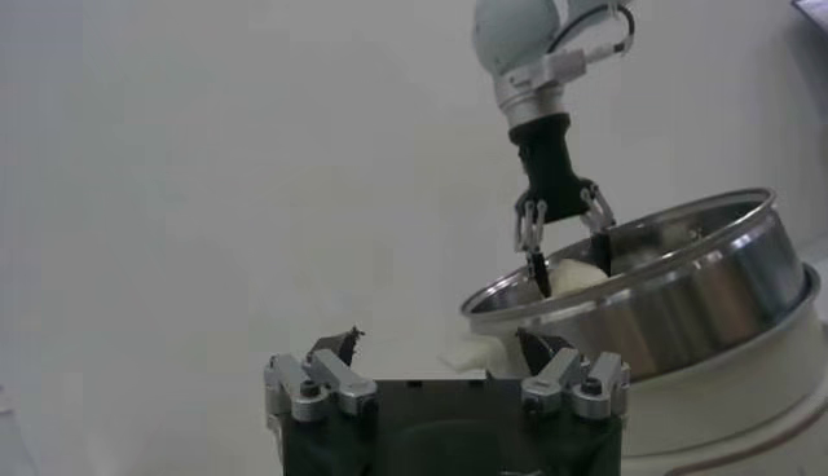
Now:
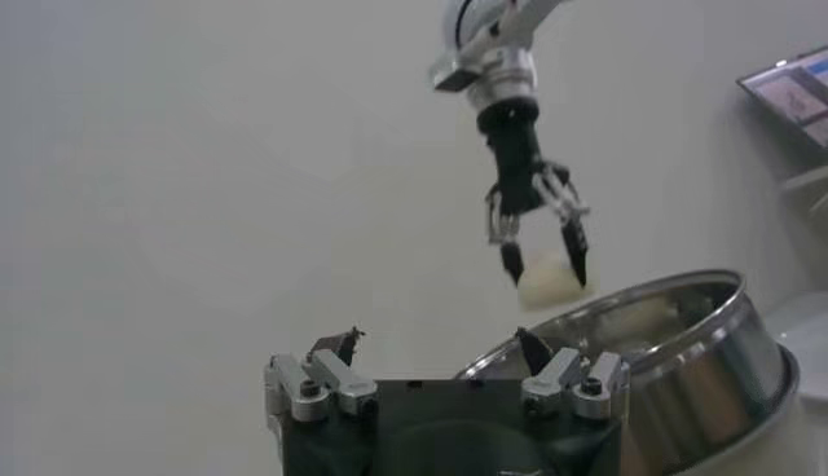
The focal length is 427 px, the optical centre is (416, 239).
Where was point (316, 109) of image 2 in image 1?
[337, 36]
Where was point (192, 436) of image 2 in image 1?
[228, 353]
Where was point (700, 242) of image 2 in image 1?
[731, 178]
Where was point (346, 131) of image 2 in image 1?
[367, 59]
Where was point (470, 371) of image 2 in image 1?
[490, 290]
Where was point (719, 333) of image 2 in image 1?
[738, 242]
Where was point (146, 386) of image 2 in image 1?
[185, 307]
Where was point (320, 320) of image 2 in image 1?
[344, 248]
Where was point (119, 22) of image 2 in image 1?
out of view
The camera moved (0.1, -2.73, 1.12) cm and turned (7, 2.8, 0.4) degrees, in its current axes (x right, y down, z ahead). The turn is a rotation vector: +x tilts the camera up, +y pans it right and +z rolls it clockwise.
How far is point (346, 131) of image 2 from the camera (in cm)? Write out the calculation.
In image 1: (367, 59)
Lens distortion: small
Corrected for the turn = (367, 59) rotated by (-7, -2.8, -0.4) degrees = (347, 117)
Parallax in y = 117 - 131 = -14 px
Pixels from centre = 117 - 239 = -122 px
Depth = (focal length * move down - pixels from centre * move ahead) / parallax = (427 * (-2.73) - (-122) * 1.12) / (-14) = (-1165.71 - (-136.64)) / (-14) = -1029.07 / (-14) = 73.5 cm
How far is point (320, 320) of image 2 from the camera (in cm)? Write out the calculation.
In image 1: (344, 248)
Lens distortion: small
Corrected for the turn = (344, 248) rotated by (-7, -2.8, -0.4) degrees = (322, 302)
Parallax in y = 302 - 320 = -18 px
Pixels from centre = 302 - 239 = 63 px
Depth = (focal length * move down - pixels from centre * move ahead) / parallax = (427 * (-2.73) - 63 * 1.12) / (-18) = (-1165.71 - 70.56) / (-18) = -1236.27 / (-18) = 68.7 cm
